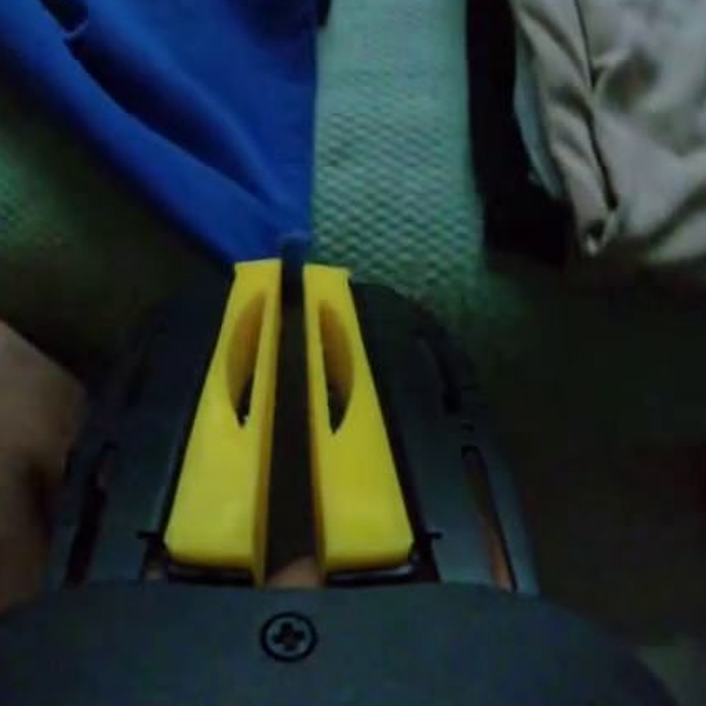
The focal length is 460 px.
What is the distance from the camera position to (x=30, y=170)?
0.22 meters

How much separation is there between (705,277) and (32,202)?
387 mm

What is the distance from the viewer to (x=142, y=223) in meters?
0.23

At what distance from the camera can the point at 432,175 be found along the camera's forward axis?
0.785 ft

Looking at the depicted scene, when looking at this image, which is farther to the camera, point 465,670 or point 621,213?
point 621,213

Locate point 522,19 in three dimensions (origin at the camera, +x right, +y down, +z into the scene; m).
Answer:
(0.097, -0.175, 0.201)

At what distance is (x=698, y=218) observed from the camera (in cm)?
20.0

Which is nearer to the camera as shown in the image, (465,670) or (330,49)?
(465,670)

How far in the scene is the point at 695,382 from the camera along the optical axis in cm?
27.8

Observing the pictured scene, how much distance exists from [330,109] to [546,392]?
0.21 meters

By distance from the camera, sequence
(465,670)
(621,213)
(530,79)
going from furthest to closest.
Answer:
(530,79) → (621,213) → (465,670)

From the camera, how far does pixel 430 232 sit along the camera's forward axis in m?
0.24

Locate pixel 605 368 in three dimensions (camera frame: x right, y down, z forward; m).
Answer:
(0.156, 0.013, 0.268)

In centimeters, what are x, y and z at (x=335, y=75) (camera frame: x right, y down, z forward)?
(-0.8, -16.7, 24.9)

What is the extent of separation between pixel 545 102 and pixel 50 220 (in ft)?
0.92

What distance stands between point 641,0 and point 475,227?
192 mm

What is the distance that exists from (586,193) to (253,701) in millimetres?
214

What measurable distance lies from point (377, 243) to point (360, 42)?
14.1 centimetres

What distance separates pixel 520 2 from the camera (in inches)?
7.95

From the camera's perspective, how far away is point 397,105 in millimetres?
245

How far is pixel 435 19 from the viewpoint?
25.8cm

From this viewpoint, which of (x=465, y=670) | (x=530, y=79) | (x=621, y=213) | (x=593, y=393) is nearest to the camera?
(x=465, y=670)
